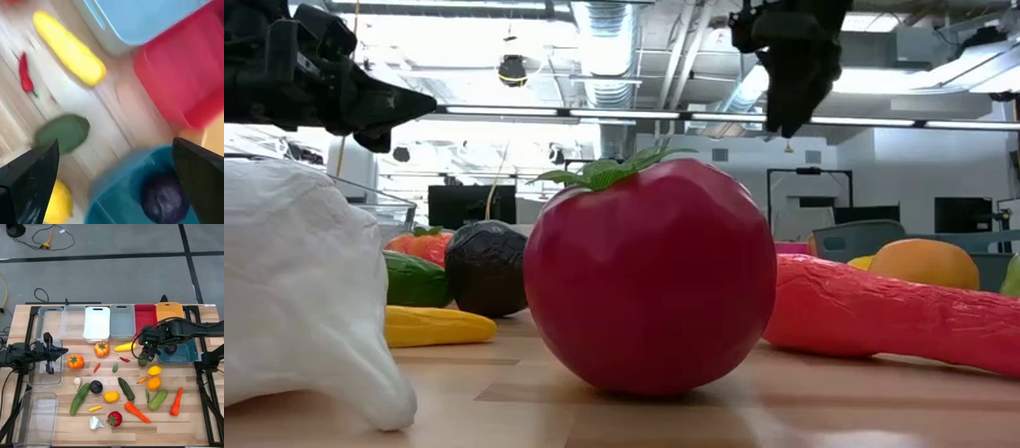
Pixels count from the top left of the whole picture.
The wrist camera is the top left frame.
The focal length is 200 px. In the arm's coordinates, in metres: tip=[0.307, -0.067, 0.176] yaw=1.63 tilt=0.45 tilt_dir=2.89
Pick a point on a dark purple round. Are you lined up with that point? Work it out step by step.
Dark purple round: pixel (164, 198)
Spot straight below the gripper: (88, 135)
Error right in the image ≈ 0.095 m
Error up in the image ≈ -0.080 m
Image right, in the arm's axes = (cos(yaw), sin(yaw)) = (cos(1.63), sin(1.63)) = (-0.059, 0.998)
Image up, in the arm's axes = (-sin(yaw), cos(yaw)) = (-0.998, -0.059)
Move = error right × image right + error up × image up = 0.095 × (-0.059, 0.998) + (-0.080) × (-0.998, -0.059) = (0.074, 0.100) m
Goal = tip + move = (0.307, -0.067) + (0.074, 0.100) = (0.381, 0.033) m
Length of the move = √(0.074² + 0.100²) = 0.124 m
Lined up (within 0.02 m)? 0.124 ≥ 0.02, so no
